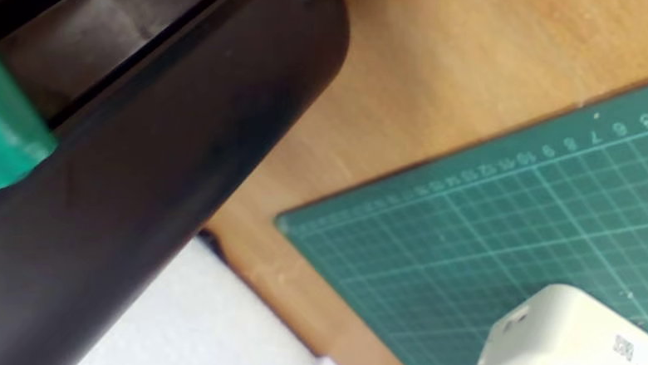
Need depth of the point at x=359, y=102 from the camera. I need it in cm. Round it. Leave out the unit.
Answer:
40
If I'm looking through this camera, how far away is the point at x=203, y=66 in cm? Round it. Leave out the unit.
Answer:
25
So how far away from us is the point at x=214, y=337 in this picture in cm? Round it. Leave out the unit.
Answer:
63
The point at x=569, y=116 or the point at x=364, y=114: which one is farther away from the camera?
Answer:
point at x=364, y=114
What's the depth of the point at x=556, y=314 in this frame in cm? Round it. Leave out the unit.
Answer:
39
What distance is the point at x=587, y=216 from the camera at in cm? Round it. Leave out the unit.
Answer:
36
